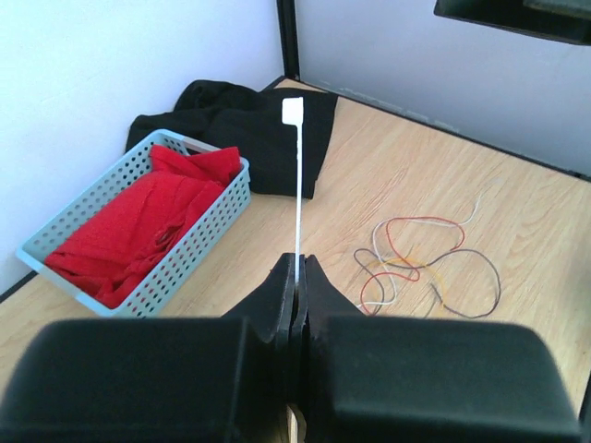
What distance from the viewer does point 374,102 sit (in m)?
0.819

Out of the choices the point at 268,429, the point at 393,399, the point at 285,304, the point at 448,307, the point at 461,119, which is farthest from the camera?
the point at 461,119

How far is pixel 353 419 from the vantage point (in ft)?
0.096

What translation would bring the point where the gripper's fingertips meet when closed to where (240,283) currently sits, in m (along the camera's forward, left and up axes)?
(0.377, 0.074, -0.071)

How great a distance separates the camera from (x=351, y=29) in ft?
2.429

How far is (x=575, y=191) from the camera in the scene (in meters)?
0.578

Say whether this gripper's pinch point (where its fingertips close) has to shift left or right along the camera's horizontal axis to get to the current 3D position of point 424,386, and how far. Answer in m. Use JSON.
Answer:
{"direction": "right", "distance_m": 0.017}

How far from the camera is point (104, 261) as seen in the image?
52.1 centimetres

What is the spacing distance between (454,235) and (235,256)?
33.6 centimetres

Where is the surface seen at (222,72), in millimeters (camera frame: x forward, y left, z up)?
(747, 153, 311)

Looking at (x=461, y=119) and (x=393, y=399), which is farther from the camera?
(x=461, y=119)

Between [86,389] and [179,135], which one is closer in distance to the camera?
[86,389]

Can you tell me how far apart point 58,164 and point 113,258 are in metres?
0.181

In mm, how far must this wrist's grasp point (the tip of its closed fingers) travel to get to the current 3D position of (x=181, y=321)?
115

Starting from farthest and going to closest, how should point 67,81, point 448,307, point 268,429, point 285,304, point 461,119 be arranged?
point 461,119, point 67,81, point 448,307, point 285,304, point 268,429

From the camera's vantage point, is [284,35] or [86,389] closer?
[86,389]

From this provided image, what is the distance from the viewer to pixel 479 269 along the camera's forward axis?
508mm

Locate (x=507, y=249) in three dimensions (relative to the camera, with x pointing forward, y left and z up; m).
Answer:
(0.524, -0.309, -0.040)

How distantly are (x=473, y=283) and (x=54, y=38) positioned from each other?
26.12 inches

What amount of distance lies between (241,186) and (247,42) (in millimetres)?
385

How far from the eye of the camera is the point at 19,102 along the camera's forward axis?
1.586ft

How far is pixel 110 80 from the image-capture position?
1.867 ft

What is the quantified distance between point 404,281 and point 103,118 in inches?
21.13

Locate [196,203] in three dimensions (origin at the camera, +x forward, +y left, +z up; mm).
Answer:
(520, 144, 27)

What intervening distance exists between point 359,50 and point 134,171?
20.36 inches

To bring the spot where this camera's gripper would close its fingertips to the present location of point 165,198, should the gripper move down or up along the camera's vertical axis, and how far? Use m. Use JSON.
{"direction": "up", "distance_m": 0.055}

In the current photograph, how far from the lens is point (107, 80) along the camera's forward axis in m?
0.565
